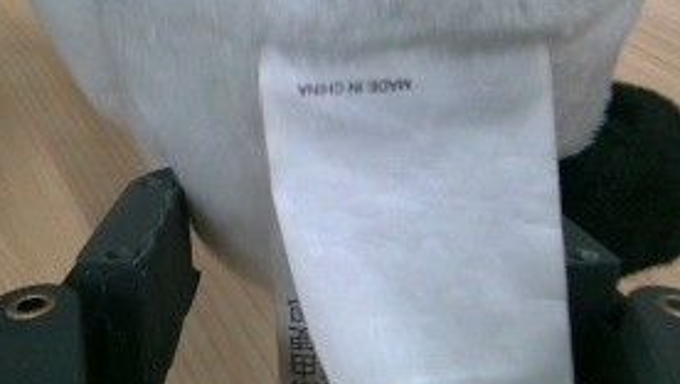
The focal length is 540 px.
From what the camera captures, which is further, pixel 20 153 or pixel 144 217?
pixel 20 153

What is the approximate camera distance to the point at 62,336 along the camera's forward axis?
0.058m

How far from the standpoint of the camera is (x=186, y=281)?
0.093 meters

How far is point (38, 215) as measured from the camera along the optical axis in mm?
246

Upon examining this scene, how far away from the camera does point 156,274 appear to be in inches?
3.01

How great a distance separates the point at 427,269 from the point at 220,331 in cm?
15.8

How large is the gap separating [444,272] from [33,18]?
378 mm

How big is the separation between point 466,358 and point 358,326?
0.013 metres

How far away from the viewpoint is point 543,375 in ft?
0.221

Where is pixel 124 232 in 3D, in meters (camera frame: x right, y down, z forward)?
(-0.033, 0.006, 0.078)

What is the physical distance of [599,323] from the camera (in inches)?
3.04

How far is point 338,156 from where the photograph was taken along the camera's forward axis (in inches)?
2.78

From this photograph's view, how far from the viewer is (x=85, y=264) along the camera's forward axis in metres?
0.070

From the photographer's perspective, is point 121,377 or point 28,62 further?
point 28,62

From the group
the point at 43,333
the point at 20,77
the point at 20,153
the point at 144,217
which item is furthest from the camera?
the point at 20,77

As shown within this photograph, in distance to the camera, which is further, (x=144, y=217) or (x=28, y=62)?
(x=28, y=62)

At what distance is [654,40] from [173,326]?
0.987 feet

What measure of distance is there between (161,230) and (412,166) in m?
0.040

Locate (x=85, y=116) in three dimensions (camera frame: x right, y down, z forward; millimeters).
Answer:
(-143, -42, 284)

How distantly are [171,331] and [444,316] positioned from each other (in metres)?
0.043

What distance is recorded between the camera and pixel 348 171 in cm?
7.1

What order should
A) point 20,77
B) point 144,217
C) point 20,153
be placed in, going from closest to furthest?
point 144,217
point 20,153
point 20,77

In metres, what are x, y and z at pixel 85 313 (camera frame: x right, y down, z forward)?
(-0.035, 0.017, 0.069)
